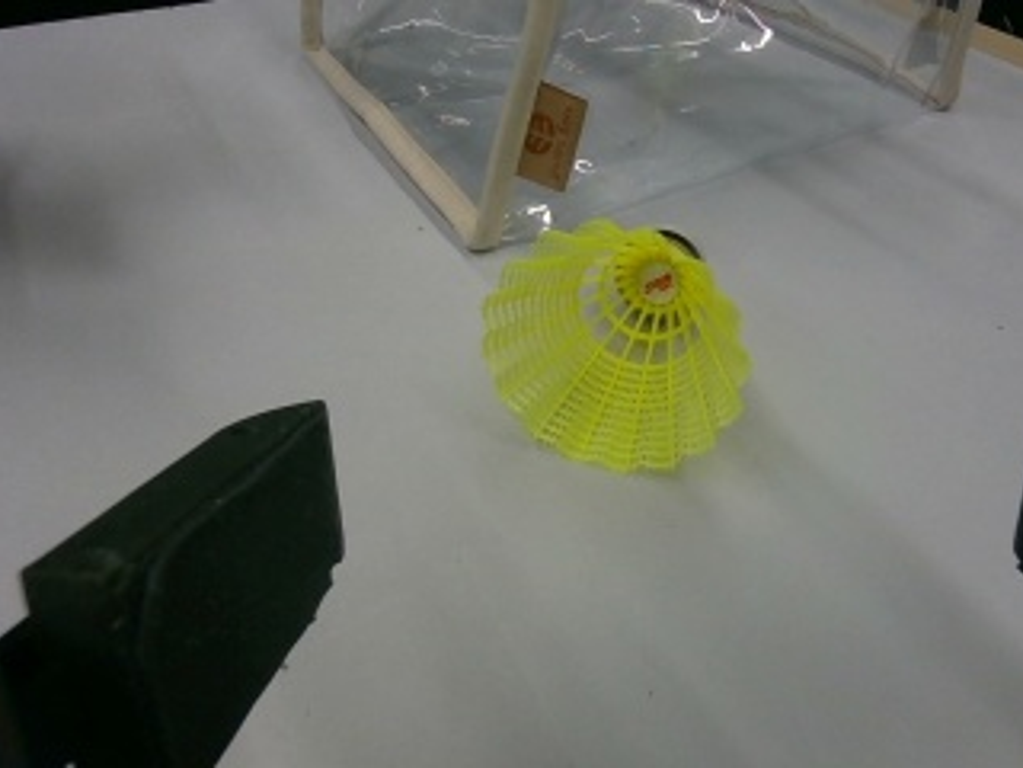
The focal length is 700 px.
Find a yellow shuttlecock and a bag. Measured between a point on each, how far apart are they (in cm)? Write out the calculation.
Yellow shuttlecock: pixel (615, 353), depth ≈ 20.1 cm
Bag: pixel (548, 107), depth ≈ 22.3 cm
Offset across the image ≈ 8.3 cm
Depth offset = 22.3 - 20.1 = 2.2 cm
Total distance = √(offset across the image² + depth offset²) = √(8.3² + 2.2²) = 8.6 cm
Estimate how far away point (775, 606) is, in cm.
15.6
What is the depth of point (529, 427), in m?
0.182
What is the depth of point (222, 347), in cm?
20.7
